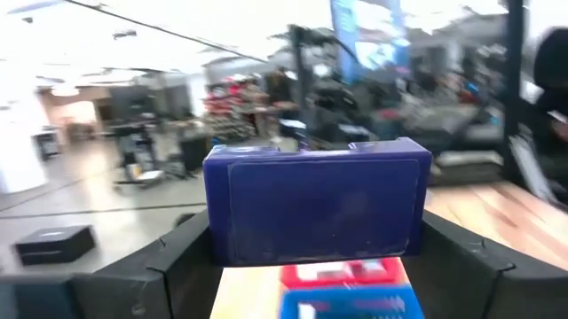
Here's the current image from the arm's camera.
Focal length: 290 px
What's the overall length of the dark blue block at pixel 306,206?
Answer:
6.4 centimeters.
Which one is closer to the lens, the dark blue block at pixel 306,206 or the red basket at pixel 359,276, in this image?
Answer:
The dark blue block.
